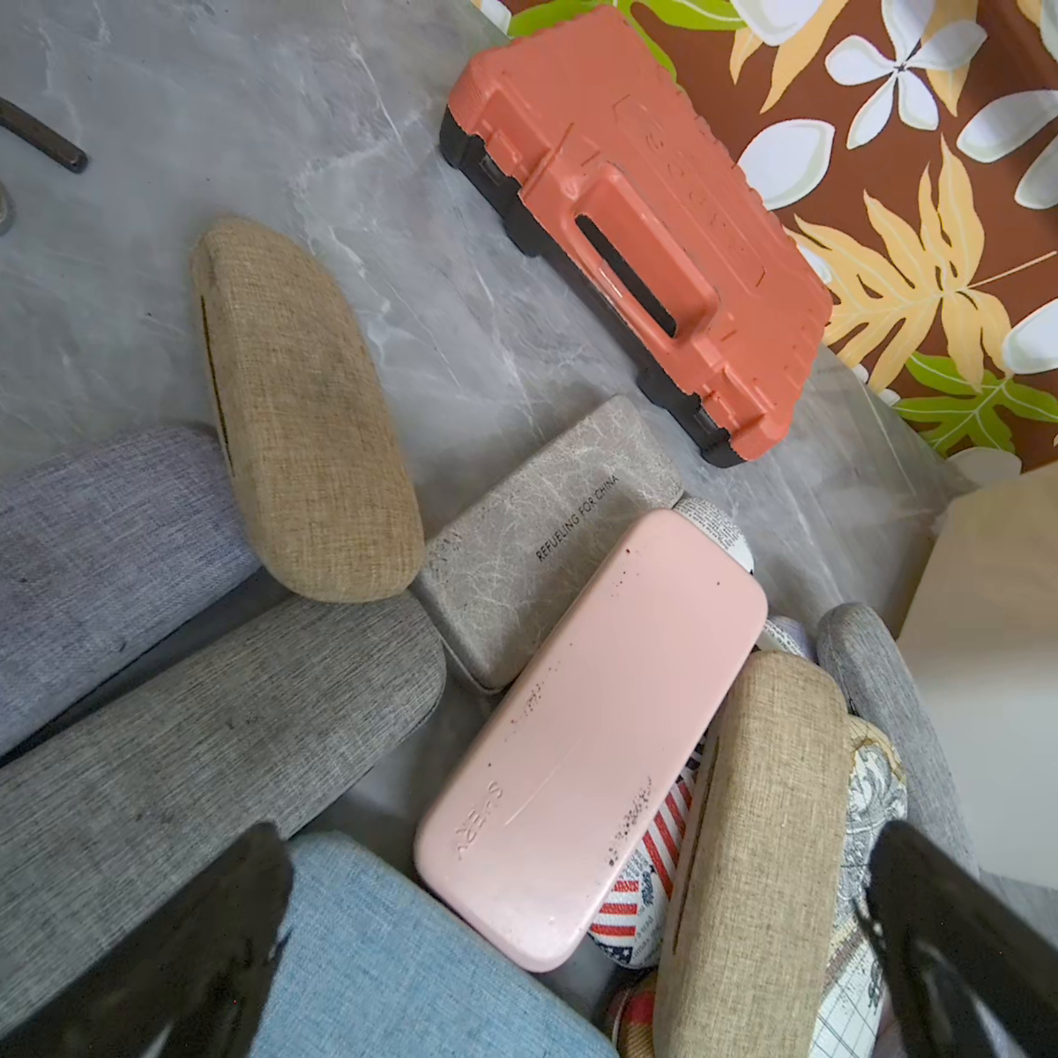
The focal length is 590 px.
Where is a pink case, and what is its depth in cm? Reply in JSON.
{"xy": [531, 828], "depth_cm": 21.2}
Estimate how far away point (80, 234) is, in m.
0.23
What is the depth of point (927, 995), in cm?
8.2
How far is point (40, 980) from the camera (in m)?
0.14
